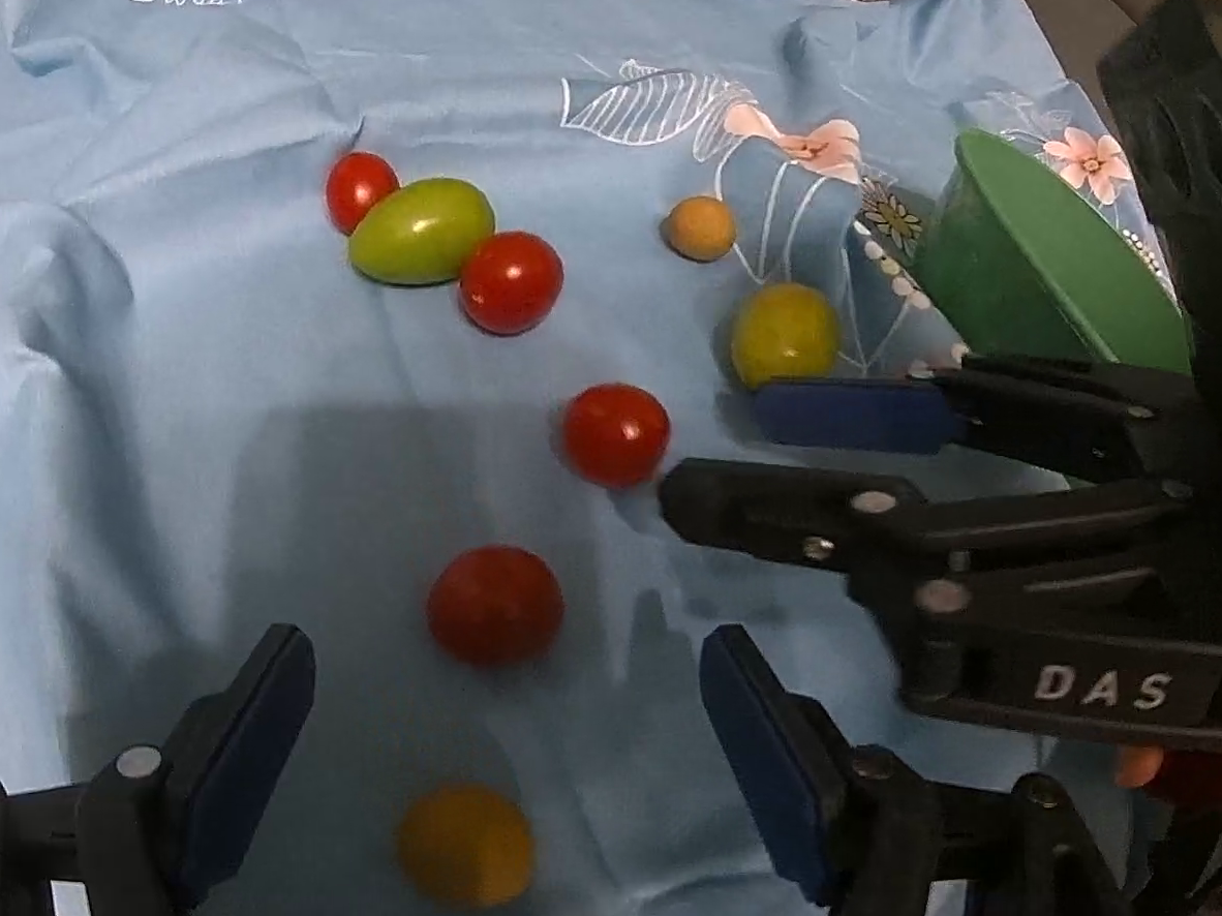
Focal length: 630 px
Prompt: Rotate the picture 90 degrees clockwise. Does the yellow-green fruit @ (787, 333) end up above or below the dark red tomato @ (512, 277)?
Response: Below.

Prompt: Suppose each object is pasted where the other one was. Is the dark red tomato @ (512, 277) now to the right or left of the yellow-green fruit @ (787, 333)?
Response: Right.

